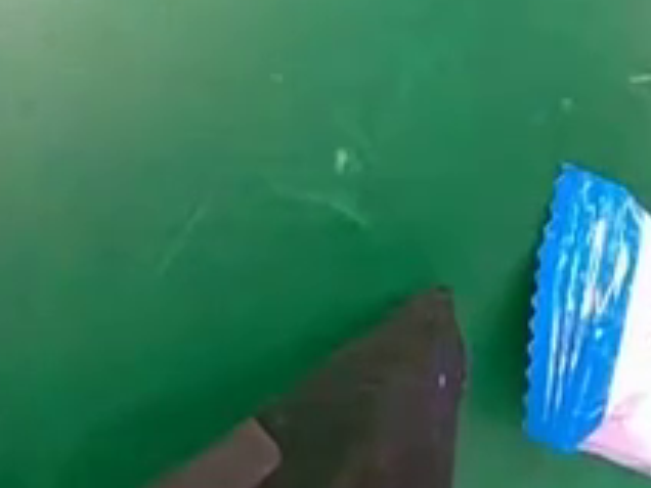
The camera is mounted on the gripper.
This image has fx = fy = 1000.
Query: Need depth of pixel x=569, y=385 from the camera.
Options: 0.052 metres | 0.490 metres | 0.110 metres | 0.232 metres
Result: 0.110 metres
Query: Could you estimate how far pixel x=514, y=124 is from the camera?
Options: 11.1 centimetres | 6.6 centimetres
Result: 11.1 centimetres
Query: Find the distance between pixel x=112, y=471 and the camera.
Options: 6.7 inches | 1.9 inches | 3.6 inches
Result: 3.6 inches
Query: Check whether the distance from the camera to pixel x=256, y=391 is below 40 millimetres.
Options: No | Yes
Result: No
